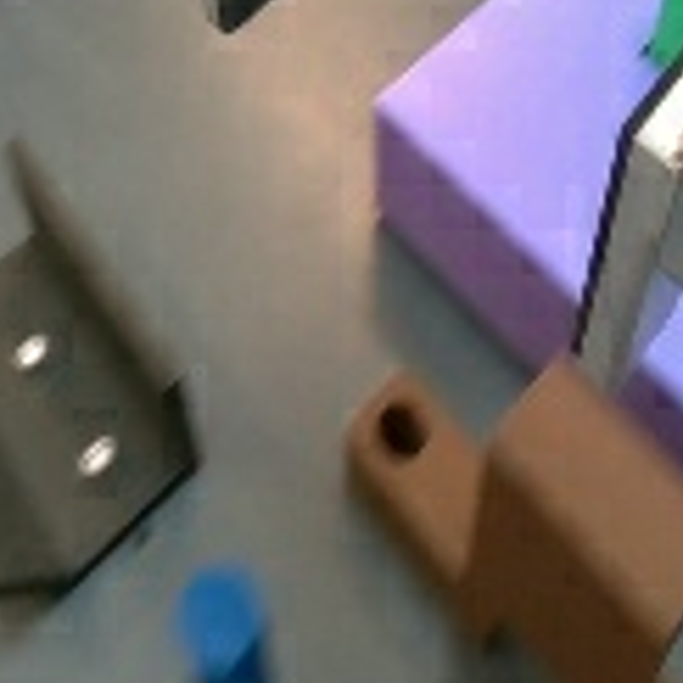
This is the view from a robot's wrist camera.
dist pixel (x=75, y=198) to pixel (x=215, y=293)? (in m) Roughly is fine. 0.08
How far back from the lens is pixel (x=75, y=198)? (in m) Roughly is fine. 0.41
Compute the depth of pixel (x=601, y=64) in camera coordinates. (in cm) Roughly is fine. 37
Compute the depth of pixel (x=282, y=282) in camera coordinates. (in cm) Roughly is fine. 39
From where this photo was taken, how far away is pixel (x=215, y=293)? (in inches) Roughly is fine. 15
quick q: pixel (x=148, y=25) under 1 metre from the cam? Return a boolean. true
